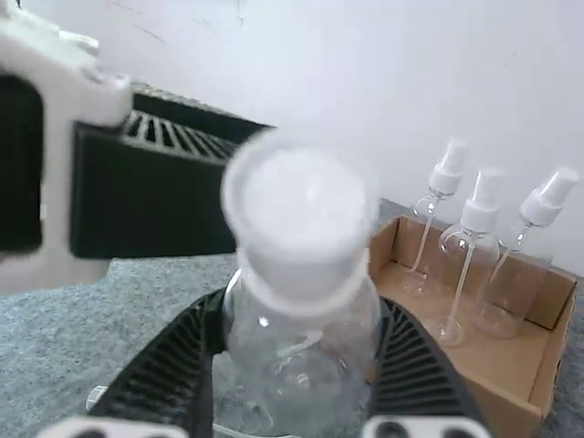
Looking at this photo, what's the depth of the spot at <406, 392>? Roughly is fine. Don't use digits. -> Nine centimetres
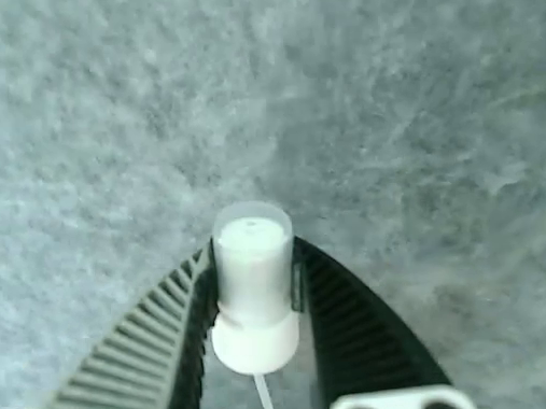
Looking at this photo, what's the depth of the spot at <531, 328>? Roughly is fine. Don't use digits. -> Eighteen centimetres
